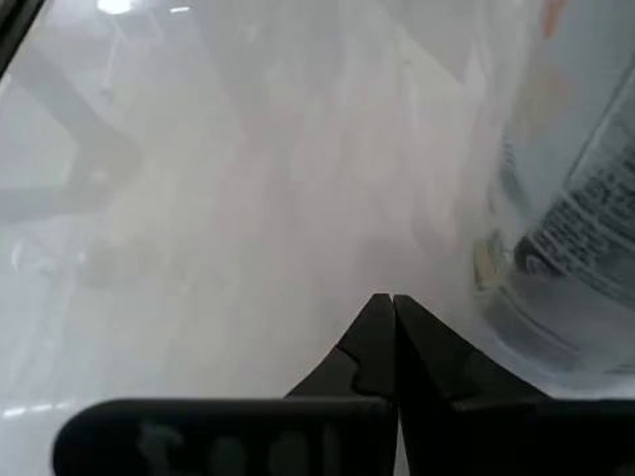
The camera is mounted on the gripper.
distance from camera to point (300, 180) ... 160 mm.
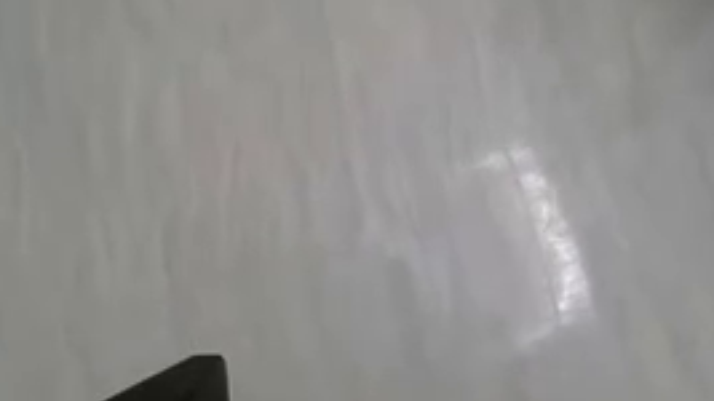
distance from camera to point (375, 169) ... 263 mm.
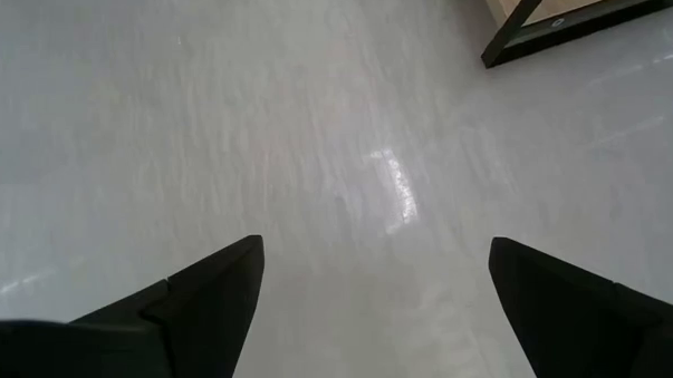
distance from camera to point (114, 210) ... 258 mm.
